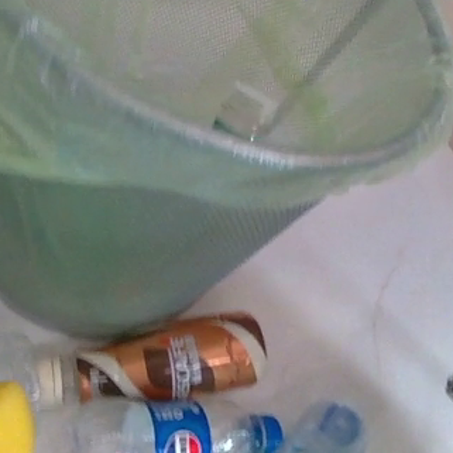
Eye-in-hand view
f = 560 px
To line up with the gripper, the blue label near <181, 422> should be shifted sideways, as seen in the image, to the right.
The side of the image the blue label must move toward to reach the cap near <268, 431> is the right.
